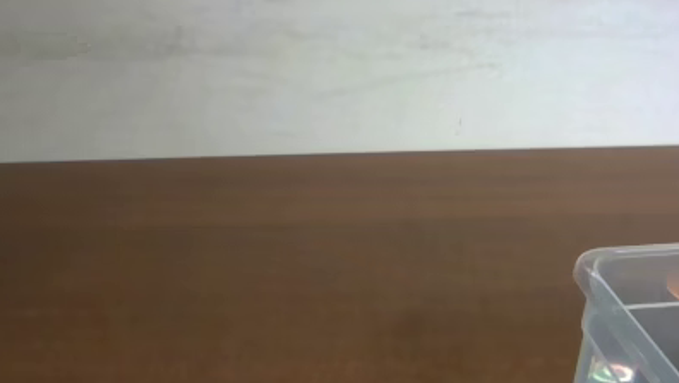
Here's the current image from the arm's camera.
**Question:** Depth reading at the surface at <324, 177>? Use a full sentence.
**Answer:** Relative to the camera, the surface at <324, 177> sits at a depth of 58.0 cm.

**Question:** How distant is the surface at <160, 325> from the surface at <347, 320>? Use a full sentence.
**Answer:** The vector from the surface at <347, 320> to the surface at <160, 325> has a length of 12.9 cm.

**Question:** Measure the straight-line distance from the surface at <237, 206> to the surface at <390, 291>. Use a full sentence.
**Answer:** The distance of the surface at <237, 206> from the surface at <390, 291> is about 18.7 cm.

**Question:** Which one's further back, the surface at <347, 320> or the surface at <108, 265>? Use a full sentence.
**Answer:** From the camera's viewpoint, the farther of the surface at <347, 320> and the surface at <108, 265> is the surface at <108, 265>.

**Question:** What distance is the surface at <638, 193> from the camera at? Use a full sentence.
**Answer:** Relative to the camera, the surface at <638, 193> sits at a depth of 53.8 cm.

